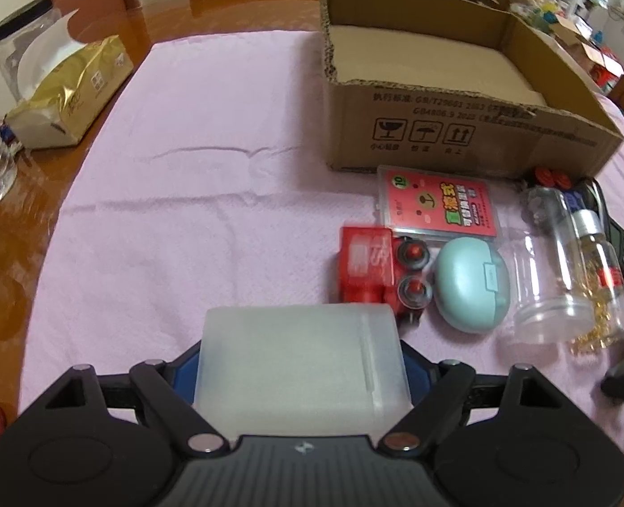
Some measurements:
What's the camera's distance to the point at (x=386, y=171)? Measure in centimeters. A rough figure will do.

22

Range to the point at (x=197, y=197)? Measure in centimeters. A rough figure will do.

22

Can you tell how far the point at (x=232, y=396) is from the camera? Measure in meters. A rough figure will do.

0.10

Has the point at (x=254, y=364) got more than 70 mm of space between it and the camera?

yes

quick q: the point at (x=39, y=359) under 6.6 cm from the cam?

no

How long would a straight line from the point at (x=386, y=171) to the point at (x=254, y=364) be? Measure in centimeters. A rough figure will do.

16

